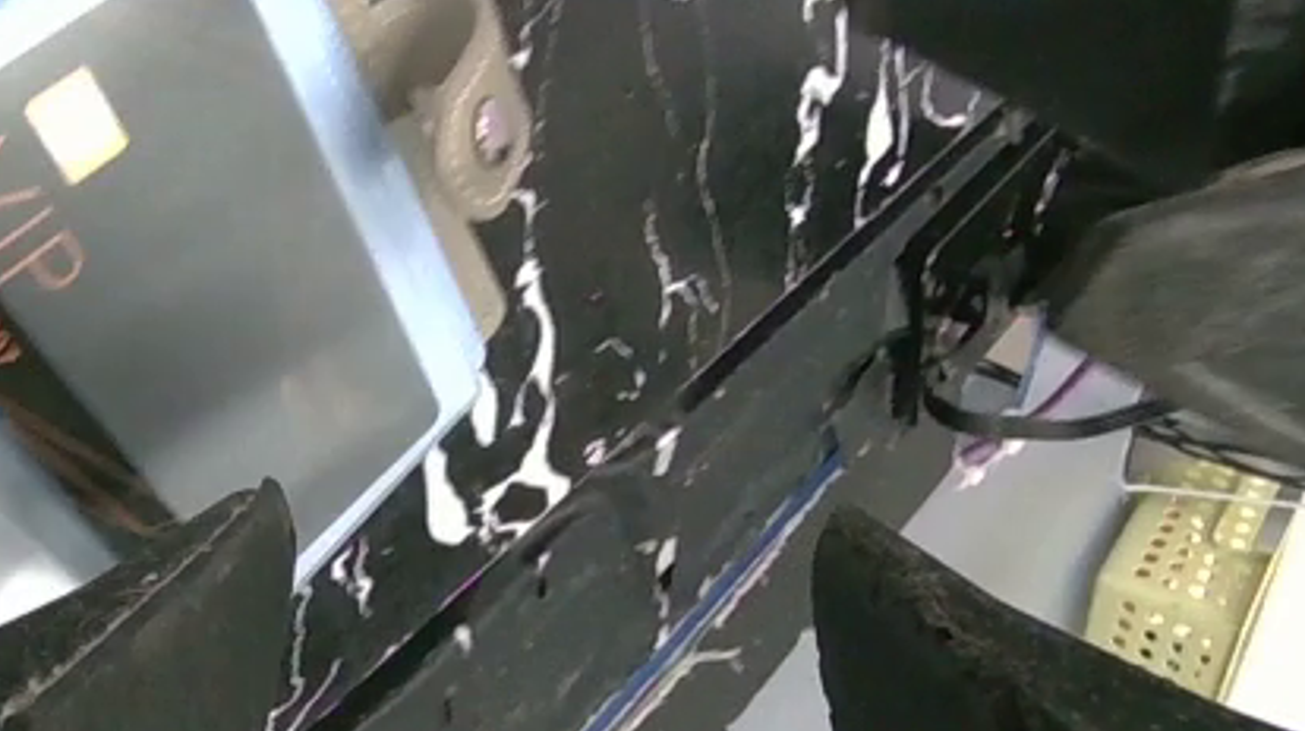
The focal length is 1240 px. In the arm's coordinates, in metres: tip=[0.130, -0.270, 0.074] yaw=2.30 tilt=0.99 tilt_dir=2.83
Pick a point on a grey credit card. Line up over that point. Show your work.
Grey credit card: pixel (118, 228)
Where the gripper would land: (272, 414)
Offset right in the picture ≈ -0.019 m
Offset up in the picture ≈ 0.033 m
Picture right, in the arm's axes = (cos(yaw), sin(yaw)) = (cos(2.30), sin(2.30)) = (-0.666, 0.746)
Picture up, in the arm's axes = (-sin(yaw), cos(yaw)) = (-0.746, -0.666)
Move = offset right * picture right + offset up * picture up = -0.019 * (-0.666, 0.746) + 0.033 * (-0.746, -0.666) = (-0.012, -0.036) m
Goal = tip + move = (0.130, -0.270) + (-0.012, -0.036) = (0.118, -0.306) m
Distance to move = sqrt((-0.012)^2 + (-0.036)^2) = 0.038 m
Lined up before the move (within 0.02 m)? 0.038 >= 0.02, so no
